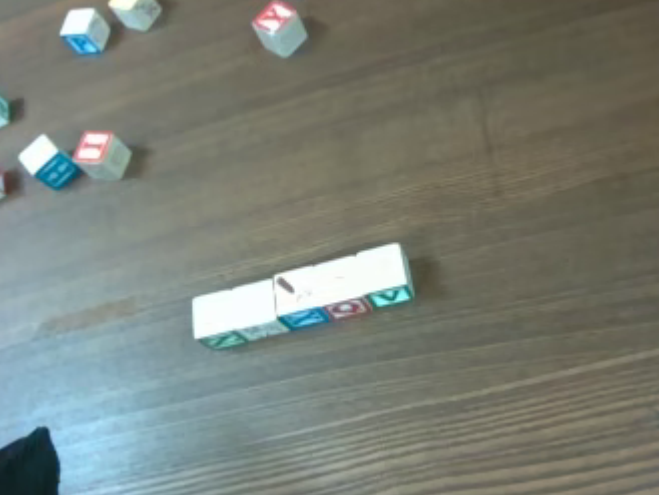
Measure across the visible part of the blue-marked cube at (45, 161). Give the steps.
True span ≈ 4.2 cm
Edges: (30, 146), (67, 183)
Span in the image = sqrt((67 - 30)^2 + (183 - 146)^2) = 52 px
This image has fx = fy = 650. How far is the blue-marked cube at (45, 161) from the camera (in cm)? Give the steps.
Distance from the camera = focal length * true span / span in the image = 650 * 4.2 / 52 = 52.5 cm
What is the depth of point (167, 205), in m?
0.53
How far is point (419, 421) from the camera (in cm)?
40.6
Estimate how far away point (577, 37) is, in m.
0.50
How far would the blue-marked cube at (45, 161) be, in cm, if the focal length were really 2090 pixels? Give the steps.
Distance from the camera = focal length * true span / span in the image = 2090 * 4.2 / 52 = 168.8 cm
